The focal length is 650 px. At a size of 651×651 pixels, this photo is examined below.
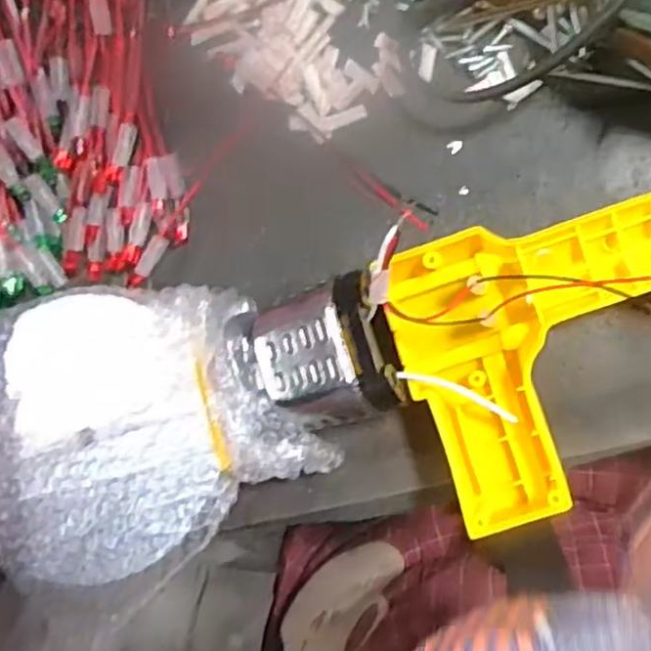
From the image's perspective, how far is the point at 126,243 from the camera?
31.7 cm

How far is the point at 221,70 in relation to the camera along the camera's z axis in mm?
313

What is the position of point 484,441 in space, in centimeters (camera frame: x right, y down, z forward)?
(7.2, 4.9, 27.7)

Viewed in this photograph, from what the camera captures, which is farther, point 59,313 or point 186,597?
point 186,597

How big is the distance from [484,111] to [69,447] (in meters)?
0.228

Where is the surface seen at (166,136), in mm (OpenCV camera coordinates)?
(-66, -88, 320)

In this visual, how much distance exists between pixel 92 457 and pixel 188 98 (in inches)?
6.34

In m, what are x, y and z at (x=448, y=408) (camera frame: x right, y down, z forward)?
(0.056, 0.034, 0.277)

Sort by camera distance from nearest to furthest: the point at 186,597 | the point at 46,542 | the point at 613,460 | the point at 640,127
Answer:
1. the point at 640,127
2. the point at 46,542
3. the point at 613,460
4. the point at 186,597

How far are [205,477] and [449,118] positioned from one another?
188mm

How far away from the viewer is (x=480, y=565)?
1.134ft

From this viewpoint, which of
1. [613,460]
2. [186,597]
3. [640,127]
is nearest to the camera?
[640,127]

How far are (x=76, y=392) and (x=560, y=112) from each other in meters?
0.241

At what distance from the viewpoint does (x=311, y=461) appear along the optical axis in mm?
271

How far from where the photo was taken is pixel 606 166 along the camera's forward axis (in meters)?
0.277

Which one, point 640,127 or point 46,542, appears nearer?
point 640,127

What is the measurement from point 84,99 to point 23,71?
0.102ft

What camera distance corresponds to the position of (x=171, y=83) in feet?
1.043

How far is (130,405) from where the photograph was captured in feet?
0.972

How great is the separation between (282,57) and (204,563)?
94.6 cm

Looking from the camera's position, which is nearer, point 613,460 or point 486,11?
point 486,11

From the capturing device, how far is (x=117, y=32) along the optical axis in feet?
1.063

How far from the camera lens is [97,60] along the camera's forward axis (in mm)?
325
